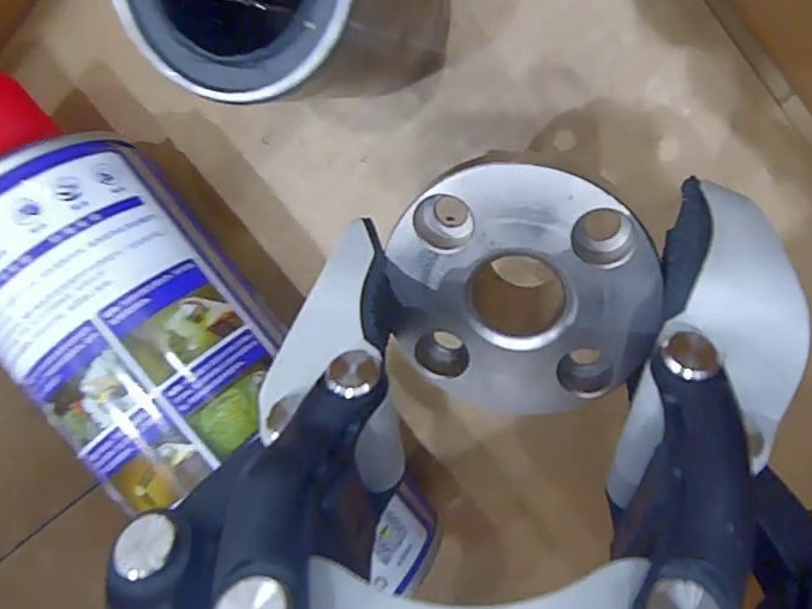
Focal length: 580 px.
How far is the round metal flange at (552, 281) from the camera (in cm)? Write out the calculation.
Actual span ≈ 4.9 cm
Edges: (400, 302), (660, 267)
Span in the image = √((660 − 400)² + (302 − 267)²) = 262 px
Distance = focal length × actual span / span in the image = 580 × 4.9 / 262 = 10.8 cm
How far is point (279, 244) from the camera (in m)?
0.195
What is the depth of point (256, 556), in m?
0.067
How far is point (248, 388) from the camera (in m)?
0.155
